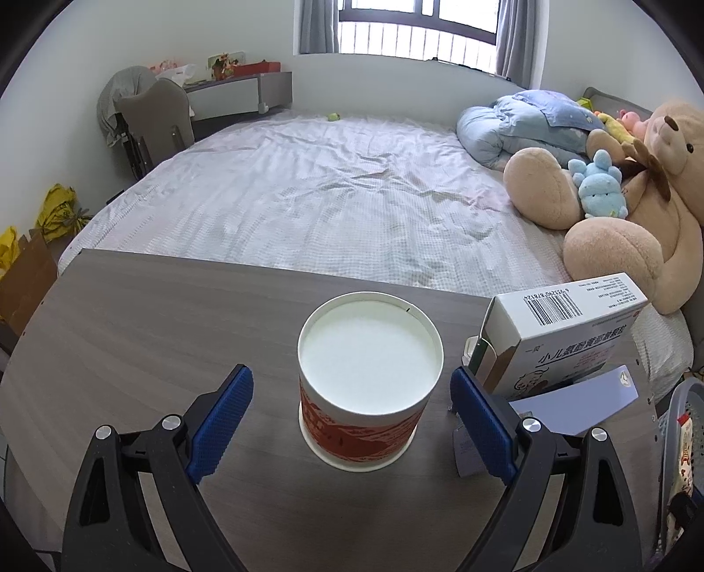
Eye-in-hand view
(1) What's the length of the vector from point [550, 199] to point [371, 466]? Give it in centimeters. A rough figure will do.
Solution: About 64 centimetres, straight-line.
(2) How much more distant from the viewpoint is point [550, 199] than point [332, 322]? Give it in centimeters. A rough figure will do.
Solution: Depth difference is 36 centimetres.
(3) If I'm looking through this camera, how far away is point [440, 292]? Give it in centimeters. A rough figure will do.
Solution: It's about 22 centimetres away.
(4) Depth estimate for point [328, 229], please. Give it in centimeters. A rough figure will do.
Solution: 45 centimetres.
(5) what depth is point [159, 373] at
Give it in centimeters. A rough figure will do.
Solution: The camera is 16 centimetres from point [159, 373].
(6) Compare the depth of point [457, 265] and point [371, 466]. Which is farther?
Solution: Point [457, 265] is further away.
